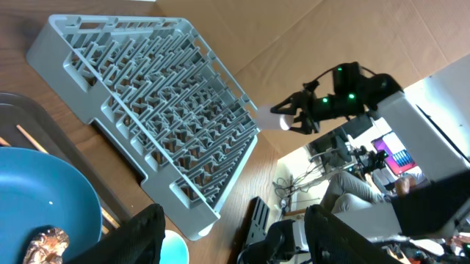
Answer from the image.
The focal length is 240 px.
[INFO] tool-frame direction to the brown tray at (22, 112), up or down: down
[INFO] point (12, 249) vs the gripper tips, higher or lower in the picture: lower
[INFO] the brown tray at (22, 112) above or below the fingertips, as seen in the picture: above
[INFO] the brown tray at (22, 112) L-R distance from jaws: left 34.2 centimeters
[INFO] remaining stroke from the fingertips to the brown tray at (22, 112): 28.0 centimeters
